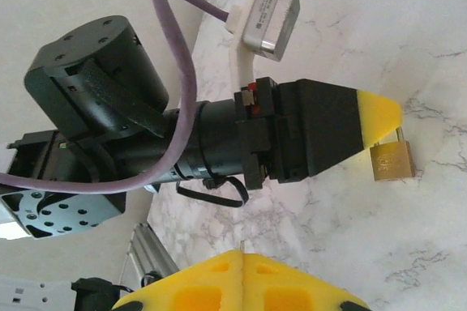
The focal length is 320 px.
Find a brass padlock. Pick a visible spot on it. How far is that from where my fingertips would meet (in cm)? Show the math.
Where the fingertips would meet: at (242, 269), depth: about 9.3 cm
Brass padlock: at (392, 163), depth: about 20.9 cm
Forward = object depth - fingertip depth = 20.9 - 9.3 = 11.6 cm
Right of the fingertips: about 10.0 cm
Down from the fingertips: about -2.5 cm
Straight-line distance = sqrt(forward^2 + right^2 + down^2) = sqrt(11.6^2 + 10.0^2 + (-2.5)^2) = 15.5 cm
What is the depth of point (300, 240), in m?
0.279
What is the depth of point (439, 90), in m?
0.204
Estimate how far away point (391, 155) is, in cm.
21.1
